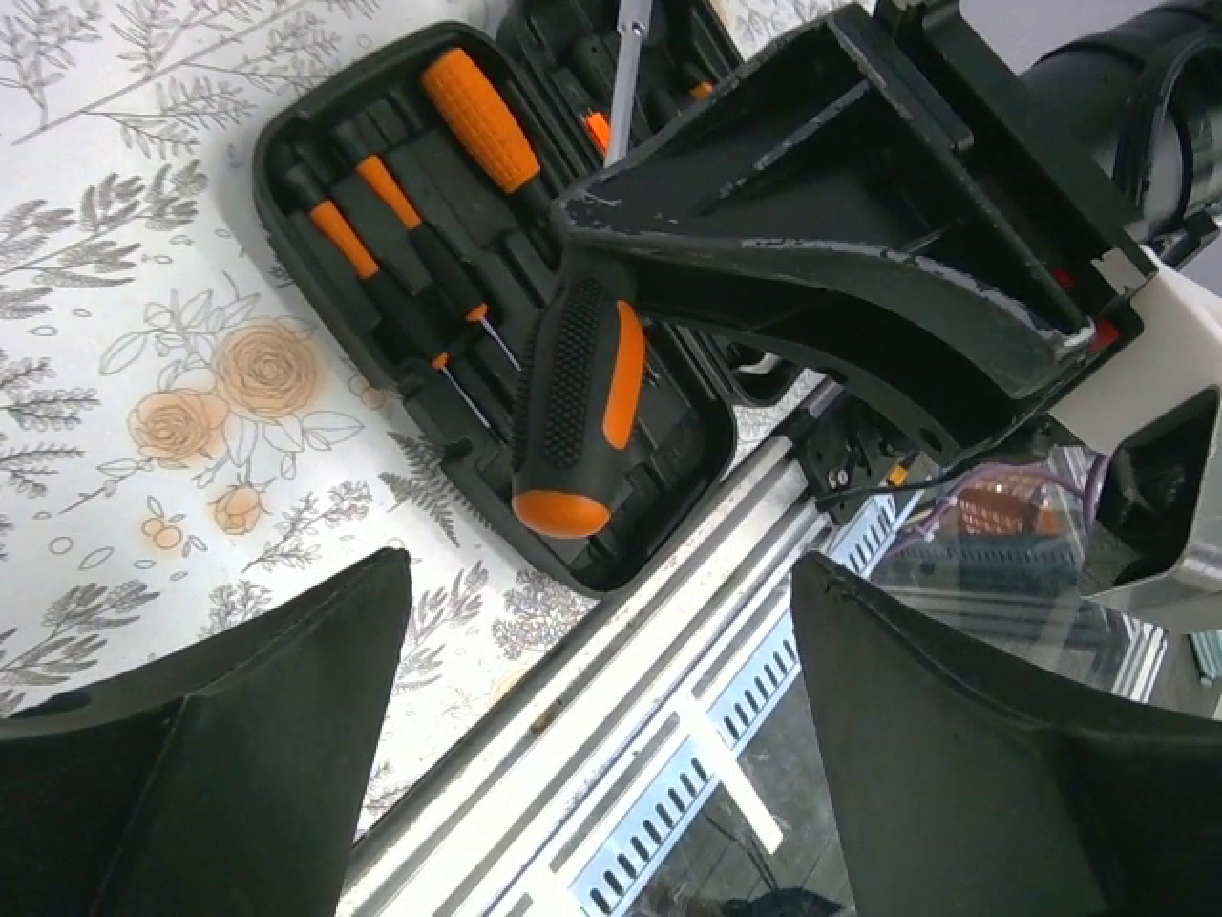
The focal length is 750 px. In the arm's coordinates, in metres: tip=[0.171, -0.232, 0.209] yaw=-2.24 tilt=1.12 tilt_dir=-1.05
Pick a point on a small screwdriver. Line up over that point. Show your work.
Small screwdriver: at (384, 291)
Going straight down, the gripper lands at: (311, 555)
Offset right in the image ≈ 0.016 m
Offset up in the image ≈ 0.107 m
Image right, in the arm's axes = (cos(yaw), sin(yaw)) = (cos(-2.24), sin(-2.24)) = (-0.620, -0.784)
Image up, in the arm's axes = (-sin(yaw), cos(yaw)) = (0.784, -0.620)
Move = offset right * image right + offset up * image up = 0.016 * (-0.620, -0.784) + 0.107 * (0.784, -0.620) = (0.074, -0.079) m
Goal = tip + move = (0.171, -0.232) + (0.074, -0.079) = (0.245, -0.311) m
Distance to move = sqrt(0.074^2 + (-0.079)^2) = 0.108 m
Already lined up (within 0.02 m)? 0.108 >= 0.02, so no
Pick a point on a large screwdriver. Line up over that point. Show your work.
Large screwdriver: at (579, 386)
Going straight down, the gripper lands at: (311, 555)
Offset right in the image ≈ 0.005 m
Offset up in the image ≈ 0.039 m
Image right, in the arm's axes = (cos(yaw), sin(yaw)) = (cos(-2.24), sin(-2.24)) = (-0.620, -0.784)
Image up, in the arm's axes = (-sin(yaw), cos(yaw)) = (0.784, -0.620)
Move = offset right * image right + offset up * image up = 0.005 * (-0.620, -0.784) + 0.039 * (0.784, -0.620) = (0.027, -0.028) m
Goal = tip + move = (0.171, -0.232) + (0.027, -0.028) = (0.198, -0.260) m
Distance to move = sqrt(0.027^2 + (-0.028)^2) = 0.039 m
Already lined up (within 0.02 m)? 0.039 >= 0.02, so no
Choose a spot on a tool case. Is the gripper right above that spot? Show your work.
Tool case: at (375, 109)
Going straight down, the gripper lands at: (311, 555)
Offset right in the image ≈ 0.010 m
Offset up in the image ≈ 0.188 m
Image right, in the arm's axes = (cos(yaw), sin(yaw)) = (cos(-2.24), sin(-2.24)) = (-0.620, -0.784)
Image up, in the arm's axes = (-sin(yaw), cos(yaw)) = (0.784, -0.620)
Move = offset right * image right + offset up * image up = 0.010 * (-0.620, -0.784) + 0.188 * (0.784, -0.620) = (0.141, -0.124) m
Goal = tip + move = (0.171, -0.232) + (0.141, -0.124) = (0.312, -0.356) m
Distance to move = sqrt(0.141^2 + (-0.124)^2) = 0.188 m
Lined up (within 0.02 m)? 0.188 >= 0.02, so no
